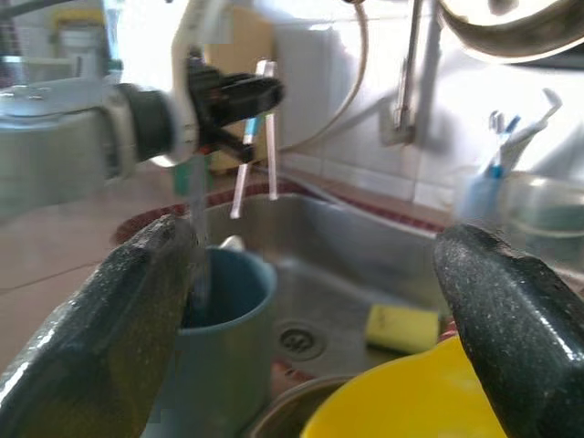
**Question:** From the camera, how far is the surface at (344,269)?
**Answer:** approximately 61.5 centimeters

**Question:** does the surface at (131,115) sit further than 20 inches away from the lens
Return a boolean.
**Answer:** false

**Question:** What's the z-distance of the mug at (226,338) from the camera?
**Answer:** approximately 16.6 centimeters

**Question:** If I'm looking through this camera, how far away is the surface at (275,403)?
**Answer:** approximately 20.2 centimeters

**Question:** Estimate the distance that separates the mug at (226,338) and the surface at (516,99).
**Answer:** approximately 48.5 centimeters

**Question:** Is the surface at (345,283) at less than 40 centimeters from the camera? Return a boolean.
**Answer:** false

